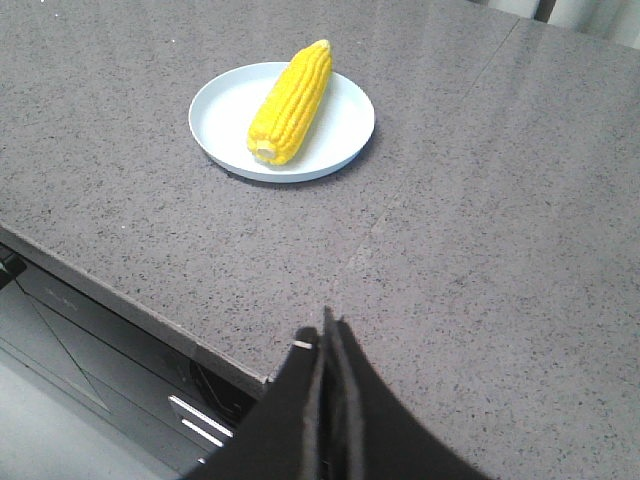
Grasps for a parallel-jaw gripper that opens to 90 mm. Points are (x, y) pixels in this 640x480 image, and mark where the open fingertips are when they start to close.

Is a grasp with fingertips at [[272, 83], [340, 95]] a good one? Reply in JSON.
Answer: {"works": true}

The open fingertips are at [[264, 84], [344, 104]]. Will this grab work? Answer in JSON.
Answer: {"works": true}

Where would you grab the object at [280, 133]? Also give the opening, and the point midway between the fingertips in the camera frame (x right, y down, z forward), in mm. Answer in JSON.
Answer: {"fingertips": [[260, 95], [336, 115]], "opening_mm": 83, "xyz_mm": [-19, -125, 500]}

